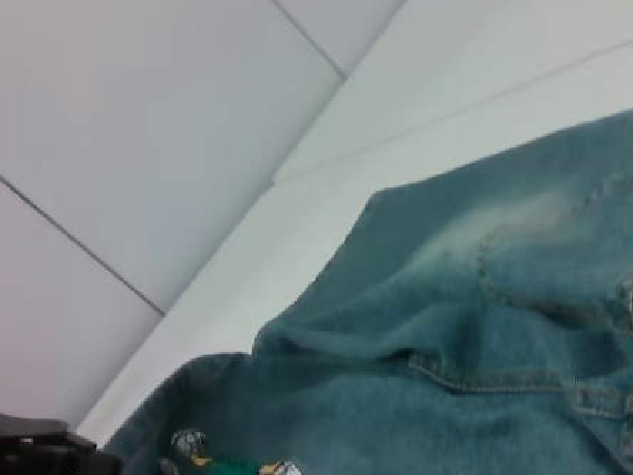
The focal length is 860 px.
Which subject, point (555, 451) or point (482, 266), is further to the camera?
point (482, 266)

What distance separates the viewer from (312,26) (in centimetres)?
110.1

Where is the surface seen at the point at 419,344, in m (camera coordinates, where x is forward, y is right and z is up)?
(0.442, 0.053, -0.055)

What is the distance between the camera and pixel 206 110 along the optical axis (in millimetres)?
1020

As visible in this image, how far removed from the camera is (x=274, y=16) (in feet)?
3.520

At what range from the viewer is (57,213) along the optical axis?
927mm

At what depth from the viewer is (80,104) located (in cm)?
94.7

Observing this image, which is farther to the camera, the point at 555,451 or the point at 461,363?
the point at 461,363

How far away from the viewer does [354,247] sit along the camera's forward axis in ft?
2.167

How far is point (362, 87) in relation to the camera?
1.023m

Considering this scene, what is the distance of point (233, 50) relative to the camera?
1.042 meters

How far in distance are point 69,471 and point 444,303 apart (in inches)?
10.74

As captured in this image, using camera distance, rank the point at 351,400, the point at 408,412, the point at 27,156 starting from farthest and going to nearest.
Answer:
the point at 27,156 → the point at 351,400 → the point at 408,412

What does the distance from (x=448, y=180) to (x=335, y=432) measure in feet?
0.673

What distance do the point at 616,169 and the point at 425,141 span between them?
305mm

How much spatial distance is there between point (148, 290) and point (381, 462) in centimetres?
58.7

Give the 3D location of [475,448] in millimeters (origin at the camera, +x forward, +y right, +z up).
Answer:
(376, 69, -92)

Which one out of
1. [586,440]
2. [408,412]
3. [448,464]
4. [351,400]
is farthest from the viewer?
[351,400]

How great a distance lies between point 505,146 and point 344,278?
0.492 feet

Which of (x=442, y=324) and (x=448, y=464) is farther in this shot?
(x=442, y=324)

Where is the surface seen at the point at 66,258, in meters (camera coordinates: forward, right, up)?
(0.930, -0.266, -0.023)

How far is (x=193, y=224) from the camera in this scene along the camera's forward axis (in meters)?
1.003

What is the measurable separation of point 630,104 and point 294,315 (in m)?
0.280
